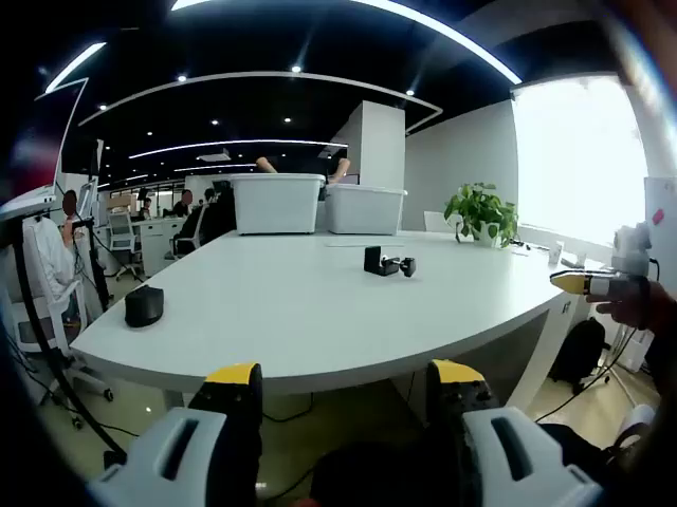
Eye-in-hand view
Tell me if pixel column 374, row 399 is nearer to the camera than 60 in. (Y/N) Y
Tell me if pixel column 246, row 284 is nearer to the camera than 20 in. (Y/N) Y
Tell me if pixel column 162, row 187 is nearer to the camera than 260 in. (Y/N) Y
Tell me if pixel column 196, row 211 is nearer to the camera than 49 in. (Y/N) N
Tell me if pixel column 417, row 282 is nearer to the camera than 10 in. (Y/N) N
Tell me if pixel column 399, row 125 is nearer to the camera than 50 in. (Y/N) N
